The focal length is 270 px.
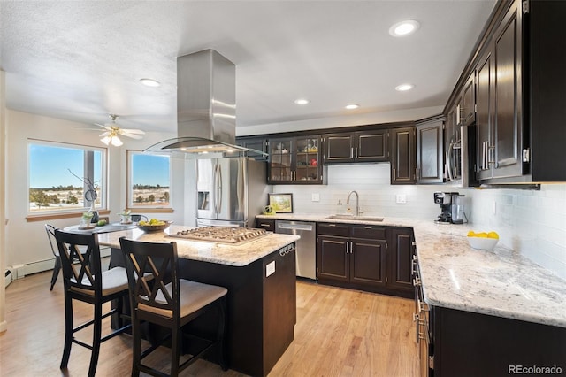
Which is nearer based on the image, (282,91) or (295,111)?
(282,91)

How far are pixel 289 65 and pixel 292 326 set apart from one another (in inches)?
92.2

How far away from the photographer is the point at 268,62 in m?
2.38

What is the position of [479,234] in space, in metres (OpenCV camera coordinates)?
(1.52, 0.36, 2.10)

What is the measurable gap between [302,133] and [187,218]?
2.83 m

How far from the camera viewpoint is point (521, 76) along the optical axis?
1.10 m

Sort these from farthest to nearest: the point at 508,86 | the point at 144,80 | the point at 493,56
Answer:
1. the point at 144,80
2. the point at 493,56
3. the point at 508,86

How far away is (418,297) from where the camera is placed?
2.06 metres

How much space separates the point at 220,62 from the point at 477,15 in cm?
183

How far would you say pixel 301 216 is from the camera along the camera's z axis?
4.16 m

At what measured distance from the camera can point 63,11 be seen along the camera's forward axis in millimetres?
1679

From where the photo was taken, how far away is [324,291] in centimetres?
363

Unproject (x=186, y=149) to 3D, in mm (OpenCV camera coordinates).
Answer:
(-874, -355, 2441)

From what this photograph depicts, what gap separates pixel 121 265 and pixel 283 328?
1644mm

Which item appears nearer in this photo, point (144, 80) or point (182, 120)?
point (182, 120)

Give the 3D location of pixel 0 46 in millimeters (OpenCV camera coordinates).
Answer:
(-2207, -1108, 2113)

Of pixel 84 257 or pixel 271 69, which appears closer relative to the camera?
pixel 84 257

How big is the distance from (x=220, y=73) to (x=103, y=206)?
432cm

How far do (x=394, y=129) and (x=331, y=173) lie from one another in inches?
45.5

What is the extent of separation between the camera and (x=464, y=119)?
2072 millimetres

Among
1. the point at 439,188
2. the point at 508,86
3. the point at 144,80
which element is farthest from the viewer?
the point at 439,188

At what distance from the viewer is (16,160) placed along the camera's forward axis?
13.2 feet

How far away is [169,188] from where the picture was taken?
18.4 feet
